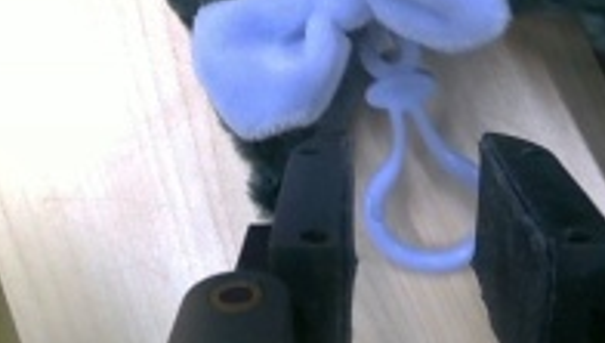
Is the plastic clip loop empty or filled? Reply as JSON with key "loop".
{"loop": "empty"}
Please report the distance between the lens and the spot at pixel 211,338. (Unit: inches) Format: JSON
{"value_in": 2.7}
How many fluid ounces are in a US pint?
There are 16 US fluid ounces in a US pint.
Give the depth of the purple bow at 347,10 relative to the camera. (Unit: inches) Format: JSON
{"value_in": 4.1}
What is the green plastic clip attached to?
The plastic clip is periwinkle blue, not green, and it's attached to a dark plush item with a bow.
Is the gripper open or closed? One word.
Open
